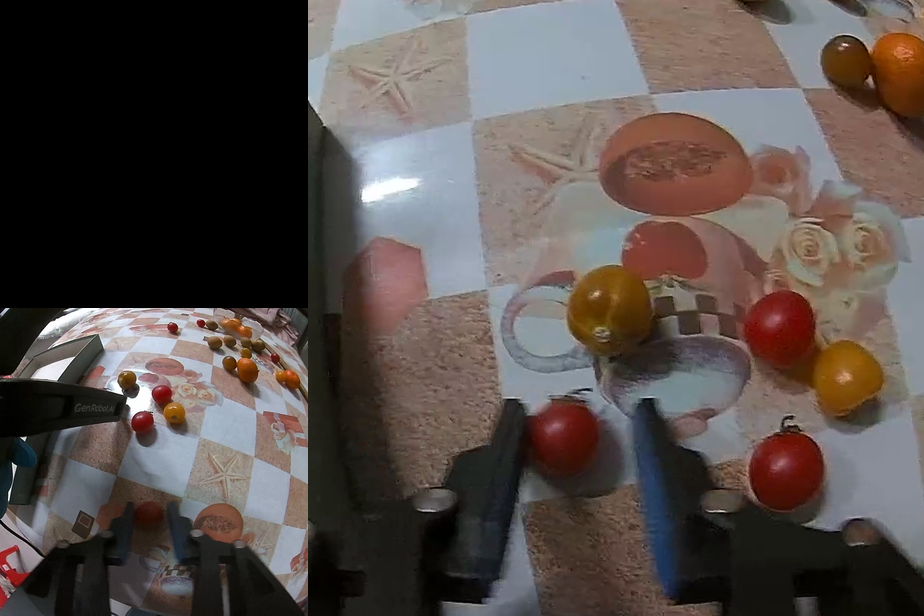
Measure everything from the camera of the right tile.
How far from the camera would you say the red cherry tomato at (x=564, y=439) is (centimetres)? approx. 11.2 cm
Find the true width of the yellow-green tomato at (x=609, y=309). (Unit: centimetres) approx. 2.3 cm
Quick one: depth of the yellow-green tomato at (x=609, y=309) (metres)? approx. 0.117 m
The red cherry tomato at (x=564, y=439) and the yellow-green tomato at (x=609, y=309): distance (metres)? approx. 0.035 m
